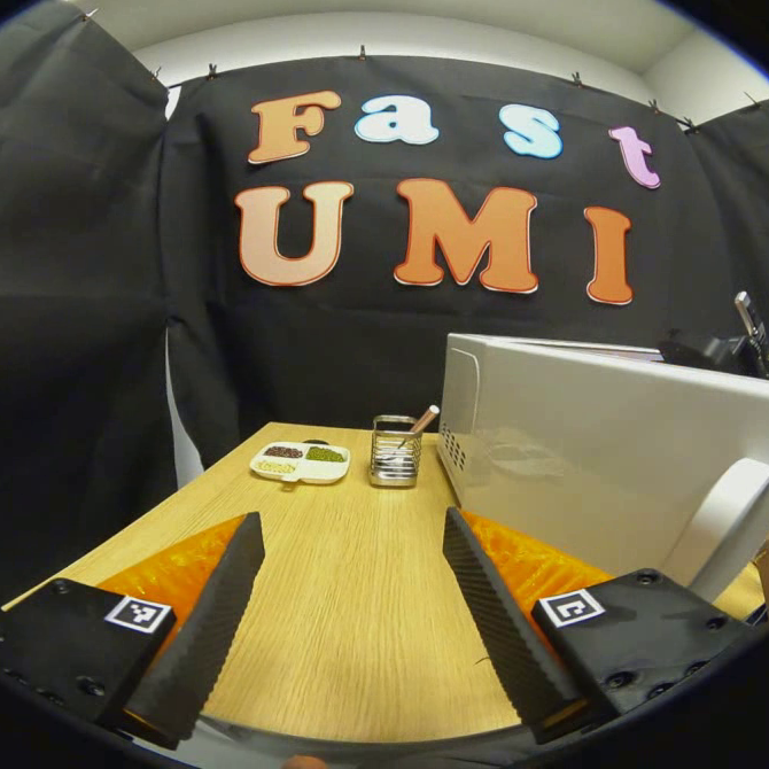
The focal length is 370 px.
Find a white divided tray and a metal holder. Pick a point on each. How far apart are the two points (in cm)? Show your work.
White divided tray: pixel (320, 472), depth ≈ 55.3 cm
Metal holder: pixel (396, 443), depth ≈ 56.6 cm
Offset across the image ≈ 13.0 cm
Depth offset = 56.6 - 55.3 = 1.3 cm
Total distance = √(offset across the image² + depth offset²) = √(13.0² + 1.3²) = 13.1 cm
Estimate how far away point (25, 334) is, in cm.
50.4
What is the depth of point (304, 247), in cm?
88.1
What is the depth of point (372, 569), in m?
0.315
